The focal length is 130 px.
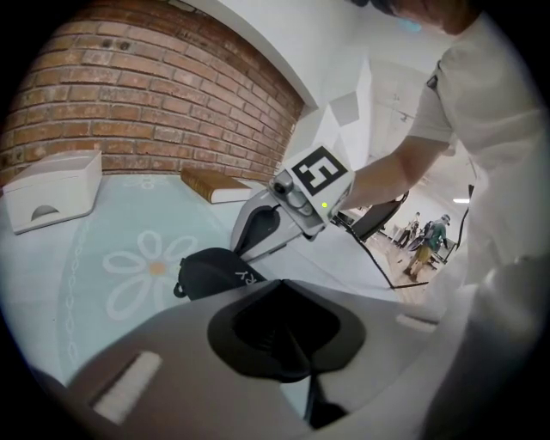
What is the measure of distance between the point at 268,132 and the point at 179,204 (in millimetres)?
737

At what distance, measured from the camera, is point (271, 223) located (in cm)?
20.4

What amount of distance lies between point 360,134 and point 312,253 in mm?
2783

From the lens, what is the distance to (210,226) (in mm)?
250

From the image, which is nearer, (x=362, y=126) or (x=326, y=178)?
(x=326, y=178)

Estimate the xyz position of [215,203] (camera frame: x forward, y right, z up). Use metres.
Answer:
(0.344, -0.176, 0.041)

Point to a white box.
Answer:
(51, 193)

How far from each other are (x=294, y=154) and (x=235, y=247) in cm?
95.0

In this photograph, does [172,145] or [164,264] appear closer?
[164,264]

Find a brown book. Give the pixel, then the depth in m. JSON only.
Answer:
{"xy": [216, 185], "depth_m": 0.347}

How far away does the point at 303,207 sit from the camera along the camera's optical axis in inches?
6.41

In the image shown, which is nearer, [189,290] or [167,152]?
[189,290]

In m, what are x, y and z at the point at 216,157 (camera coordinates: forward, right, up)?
(0.595, -0.312, 0.309)

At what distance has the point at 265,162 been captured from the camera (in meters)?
0.882

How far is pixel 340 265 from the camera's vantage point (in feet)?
0.951

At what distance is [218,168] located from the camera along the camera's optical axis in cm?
63.6

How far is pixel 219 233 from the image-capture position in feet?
0.792

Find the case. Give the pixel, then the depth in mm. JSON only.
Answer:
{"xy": [214, 271], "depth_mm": 117}

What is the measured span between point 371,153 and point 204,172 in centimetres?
637.1

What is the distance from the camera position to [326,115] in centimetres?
78.4
